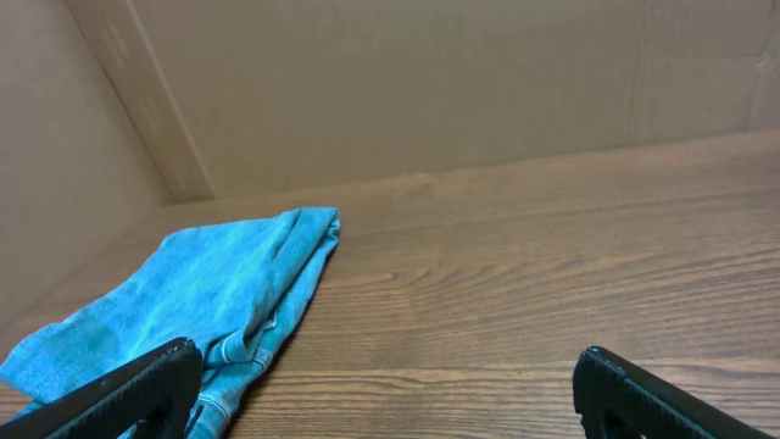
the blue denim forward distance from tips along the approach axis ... 9.4 inches
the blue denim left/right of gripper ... left
